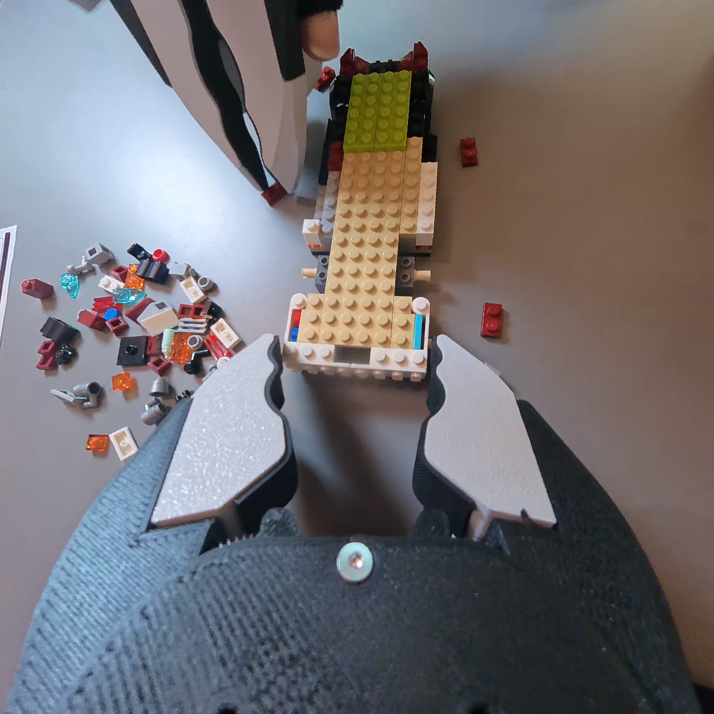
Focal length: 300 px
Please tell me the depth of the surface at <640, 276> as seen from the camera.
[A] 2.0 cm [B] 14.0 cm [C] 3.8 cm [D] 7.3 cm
B

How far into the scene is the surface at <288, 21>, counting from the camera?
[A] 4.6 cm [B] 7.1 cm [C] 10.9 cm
C

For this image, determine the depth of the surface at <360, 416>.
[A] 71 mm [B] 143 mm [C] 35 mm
B

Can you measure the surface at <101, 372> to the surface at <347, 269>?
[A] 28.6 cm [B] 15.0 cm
B

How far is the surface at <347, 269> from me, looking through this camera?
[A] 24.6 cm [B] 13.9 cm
B

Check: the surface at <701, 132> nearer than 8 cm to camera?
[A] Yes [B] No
B

